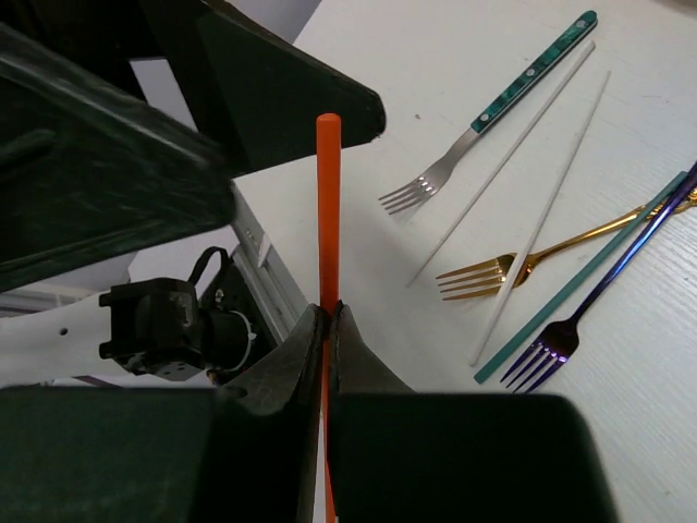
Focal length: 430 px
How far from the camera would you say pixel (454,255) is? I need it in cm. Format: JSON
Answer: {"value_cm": 35.0}
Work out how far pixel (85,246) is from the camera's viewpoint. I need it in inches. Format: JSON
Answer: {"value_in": 3.5}
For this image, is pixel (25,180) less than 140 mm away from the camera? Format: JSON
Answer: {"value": true}
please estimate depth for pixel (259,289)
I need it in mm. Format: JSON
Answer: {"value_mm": 506}
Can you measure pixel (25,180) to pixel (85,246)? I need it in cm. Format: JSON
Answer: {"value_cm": 1.9}
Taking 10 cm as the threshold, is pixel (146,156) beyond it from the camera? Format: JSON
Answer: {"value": false}
